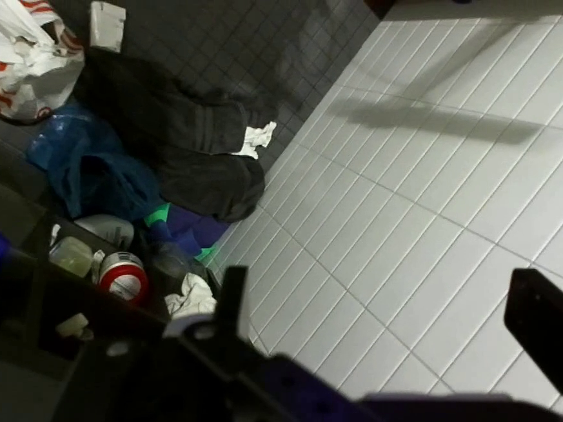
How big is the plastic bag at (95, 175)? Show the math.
Actual size ≈ 32.5 cm
Opposite edges: (47, 124), (136, 219)
Size in the image = √((136 - 47)² + (219 - 124)²) = 130 px
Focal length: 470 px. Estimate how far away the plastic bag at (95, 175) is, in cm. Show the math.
Depth = focal length · actual size / size in the image = 470 · 32.5 / 130 = 117.5 cm
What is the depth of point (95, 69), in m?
1.29
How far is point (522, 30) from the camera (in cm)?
106.0
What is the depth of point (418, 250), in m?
0.94
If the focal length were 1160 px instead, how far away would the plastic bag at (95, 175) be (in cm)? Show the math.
Depth = focal length · actual size / size in the image = 1160 · 32.5 / 130 = 290.0 cm
